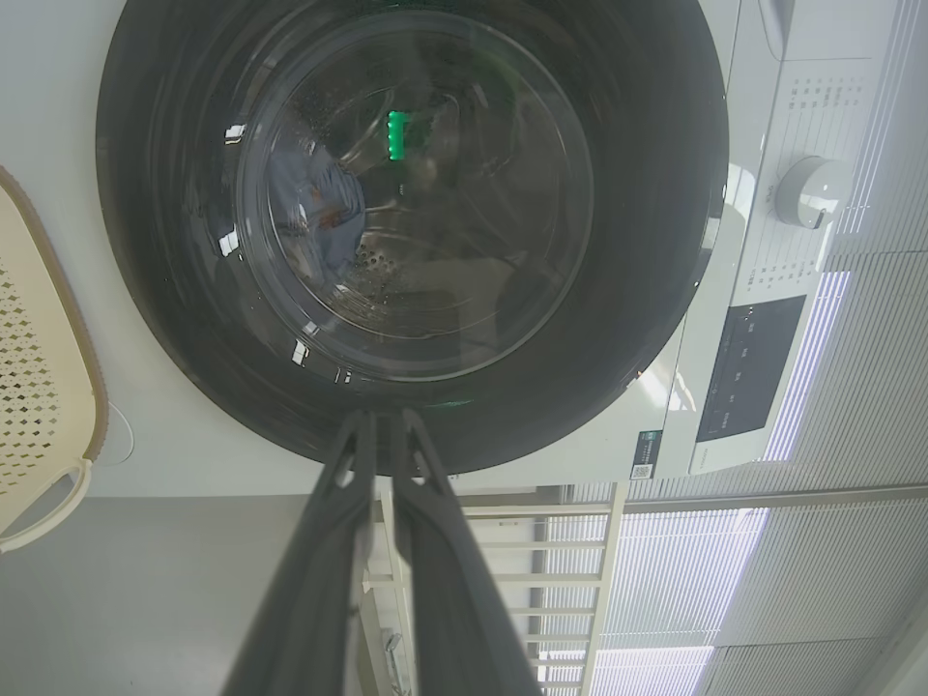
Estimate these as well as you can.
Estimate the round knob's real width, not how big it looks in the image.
approximately 0.051 meters

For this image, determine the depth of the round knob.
approximately 0.360 meters

